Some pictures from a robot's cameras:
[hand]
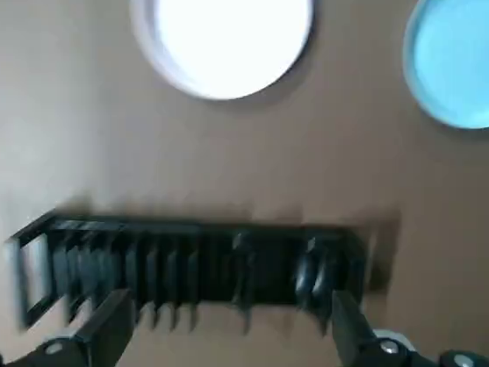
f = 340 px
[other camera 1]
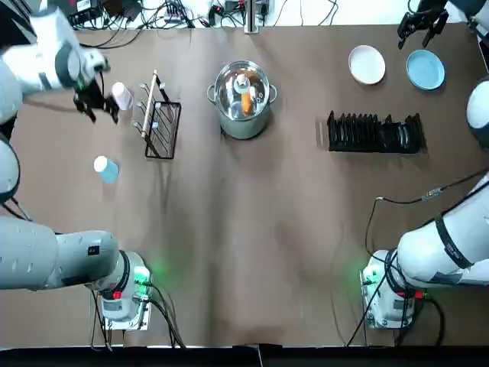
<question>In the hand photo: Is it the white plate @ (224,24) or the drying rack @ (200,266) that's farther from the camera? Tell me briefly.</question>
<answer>The more distant is the drying rack.</answer>
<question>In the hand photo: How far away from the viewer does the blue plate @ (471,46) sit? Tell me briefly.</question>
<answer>The blue plate @ (471,46) sits about 37.8cm away.</answer>
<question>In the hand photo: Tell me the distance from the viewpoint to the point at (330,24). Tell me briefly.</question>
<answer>Its depth is about 37.5cm.</answer>
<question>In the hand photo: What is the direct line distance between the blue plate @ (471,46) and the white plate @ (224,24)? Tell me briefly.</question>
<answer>~28.6cm</answer>
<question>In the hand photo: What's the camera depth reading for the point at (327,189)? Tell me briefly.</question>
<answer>Approximately 43.1cm.</answer>
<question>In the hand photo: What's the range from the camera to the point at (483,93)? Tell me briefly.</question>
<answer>The camera is 39.3cm from the point at (483,93).</answer>
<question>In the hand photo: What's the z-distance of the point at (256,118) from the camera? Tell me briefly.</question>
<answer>It's 40.7cm away.</answer>
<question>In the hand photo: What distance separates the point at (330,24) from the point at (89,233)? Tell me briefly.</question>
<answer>Just about 37.6cm.</answer>
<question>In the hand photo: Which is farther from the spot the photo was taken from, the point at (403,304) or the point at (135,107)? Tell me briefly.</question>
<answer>Probably the point at (403,304).</answer>
